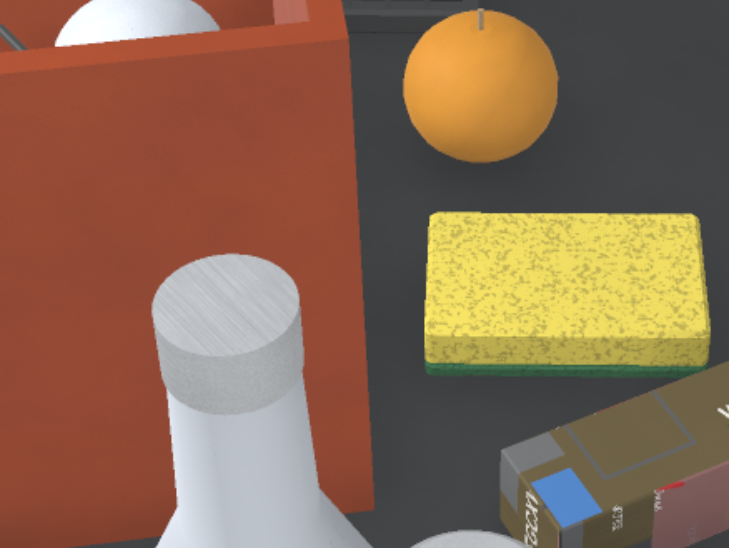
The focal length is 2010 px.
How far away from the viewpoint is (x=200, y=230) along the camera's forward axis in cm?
65.5

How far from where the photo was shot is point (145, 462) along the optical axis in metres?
0.727

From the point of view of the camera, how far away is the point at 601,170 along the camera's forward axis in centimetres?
89.9

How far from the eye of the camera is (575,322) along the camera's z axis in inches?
31.22

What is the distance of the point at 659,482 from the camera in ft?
2.335

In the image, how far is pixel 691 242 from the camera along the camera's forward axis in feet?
2.705

